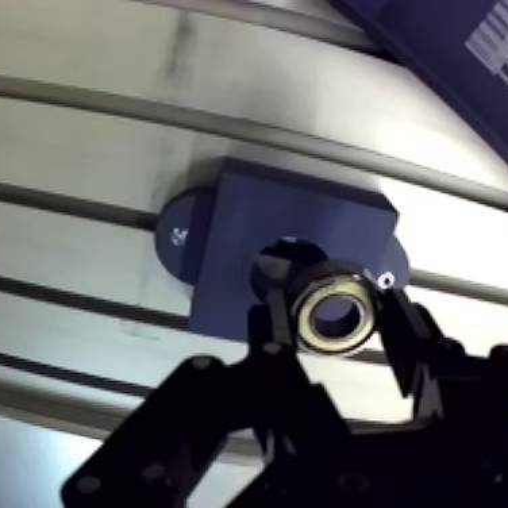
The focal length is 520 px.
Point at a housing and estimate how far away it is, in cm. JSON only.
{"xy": [243, 230], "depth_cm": 20.8}
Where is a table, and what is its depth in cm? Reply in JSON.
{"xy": [54, 147], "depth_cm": 21.5}
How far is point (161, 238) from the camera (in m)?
0.23
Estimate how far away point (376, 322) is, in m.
0.18
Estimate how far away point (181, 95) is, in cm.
20.7
